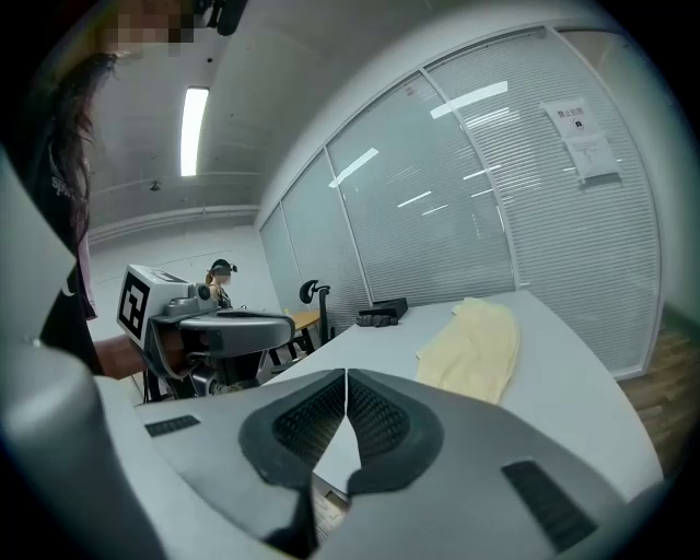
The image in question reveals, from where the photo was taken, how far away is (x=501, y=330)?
1.373ft

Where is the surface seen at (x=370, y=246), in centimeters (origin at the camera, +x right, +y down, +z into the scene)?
(15.6, -30.0, 130.3)

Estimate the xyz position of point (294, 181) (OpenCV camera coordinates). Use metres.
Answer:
(-0.665, -1.225, 1.728)

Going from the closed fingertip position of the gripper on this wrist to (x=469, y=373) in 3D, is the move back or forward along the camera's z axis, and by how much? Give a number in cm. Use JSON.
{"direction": "forward", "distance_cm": 20.4}

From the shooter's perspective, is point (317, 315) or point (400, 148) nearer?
point (400, 148)

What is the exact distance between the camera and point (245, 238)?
104.33 inches

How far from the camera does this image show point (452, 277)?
3.098ft

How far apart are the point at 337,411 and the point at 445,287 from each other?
1.089 meters

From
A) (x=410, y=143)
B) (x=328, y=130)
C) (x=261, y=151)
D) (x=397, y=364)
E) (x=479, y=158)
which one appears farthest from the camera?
(x=261, y=151)

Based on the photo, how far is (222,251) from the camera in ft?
7.801

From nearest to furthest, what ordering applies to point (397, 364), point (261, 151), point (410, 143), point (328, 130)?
point (397, 364)
point (410, 143)
point (328, 130)
point (261, 151)

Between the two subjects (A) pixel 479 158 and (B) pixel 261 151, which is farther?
(B) pixel 261 151

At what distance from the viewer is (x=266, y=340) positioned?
0.129 m

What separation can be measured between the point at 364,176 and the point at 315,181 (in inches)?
25.02

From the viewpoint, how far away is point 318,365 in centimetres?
62.0

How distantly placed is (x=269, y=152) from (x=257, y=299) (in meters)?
2.376

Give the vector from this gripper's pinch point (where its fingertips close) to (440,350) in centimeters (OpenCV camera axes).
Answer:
(28.9, 15.7, 35.9)

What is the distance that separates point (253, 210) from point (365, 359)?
3.111m

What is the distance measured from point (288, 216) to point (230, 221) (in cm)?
149.3

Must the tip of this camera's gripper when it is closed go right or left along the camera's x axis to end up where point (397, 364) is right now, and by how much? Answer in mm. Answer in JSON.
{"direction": "right", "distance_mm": 156}

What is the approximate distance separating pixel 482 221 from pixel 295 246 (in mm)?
1929

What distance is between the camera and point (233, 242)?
8.245 ft

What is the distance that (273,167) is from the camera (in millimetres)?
1992

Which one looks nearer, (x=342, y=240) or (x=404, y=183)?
(x=404, y=183)

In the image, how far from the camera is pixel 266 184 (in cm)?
223.7

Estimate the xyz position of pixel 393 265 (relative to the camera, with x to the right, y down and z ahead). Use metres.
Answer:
(0.317, -0.140, 1.209)

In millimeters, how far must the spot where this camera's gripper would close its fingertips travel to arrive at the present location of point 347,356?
590
